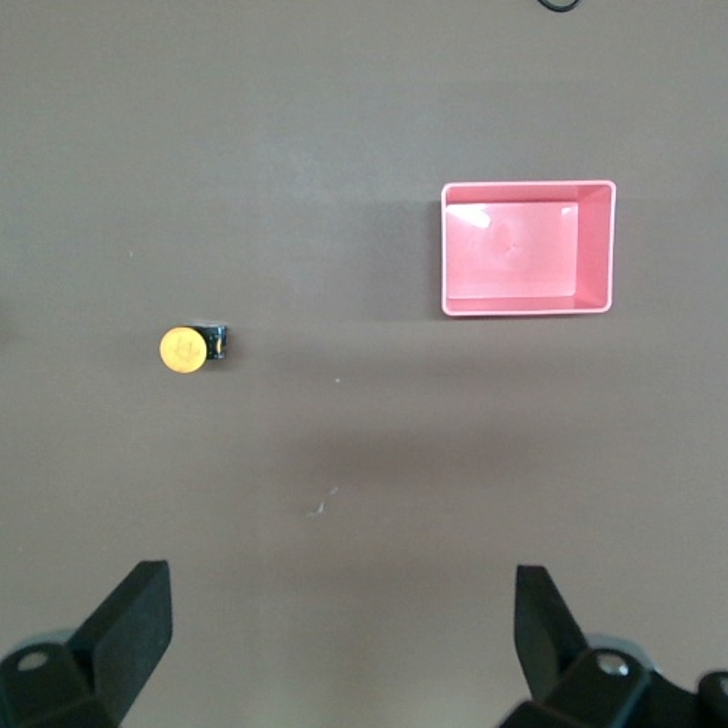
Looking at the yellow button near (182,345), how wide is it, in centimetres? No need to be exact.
Roughly 4 cm
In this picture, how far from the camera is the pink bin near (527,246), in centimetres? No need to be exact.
Roughly 56 cm
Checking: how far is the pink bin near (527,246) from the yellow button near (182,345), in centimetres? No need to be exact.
Roughly 33 cm
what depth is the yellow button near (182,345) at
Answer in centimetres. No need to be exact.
Roughly 49 cm
